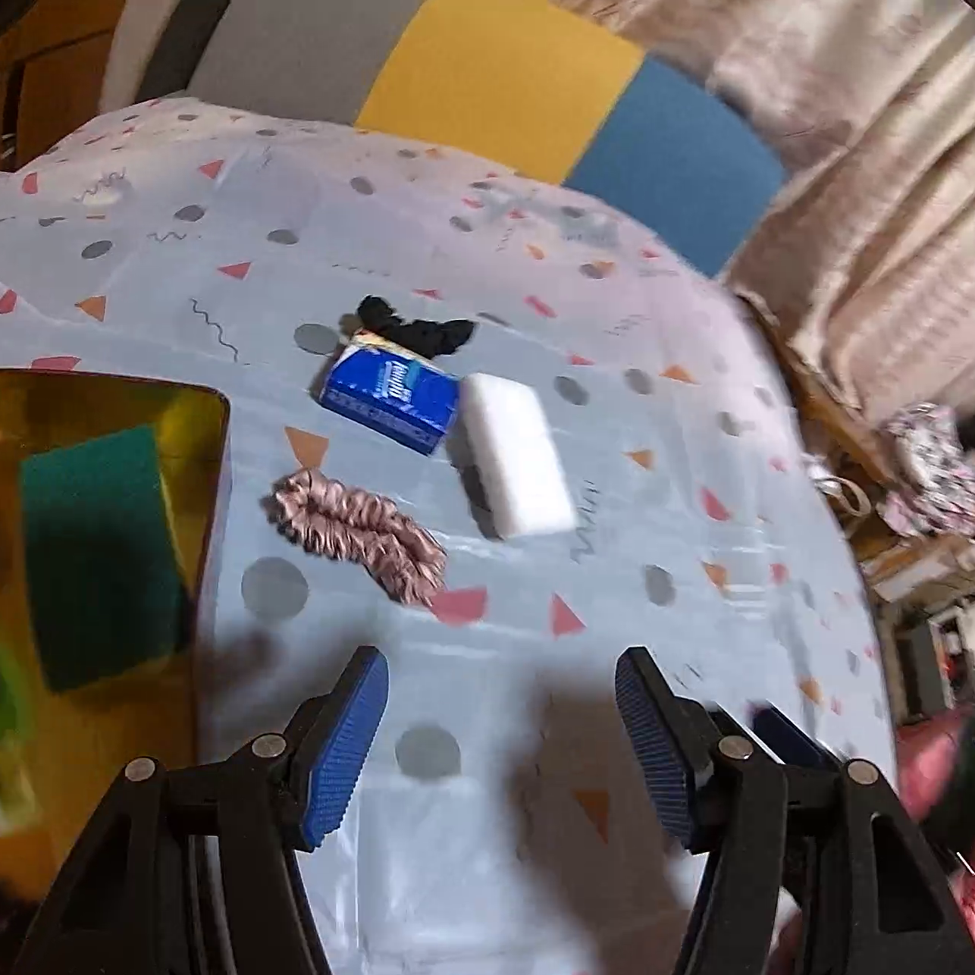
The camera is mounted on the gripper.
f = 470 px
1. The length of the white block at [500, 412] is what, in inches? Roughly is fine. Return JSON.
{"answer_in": 4}
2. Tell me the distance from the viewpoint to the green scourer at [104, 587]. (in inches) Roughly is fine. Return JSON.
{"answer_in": 5}
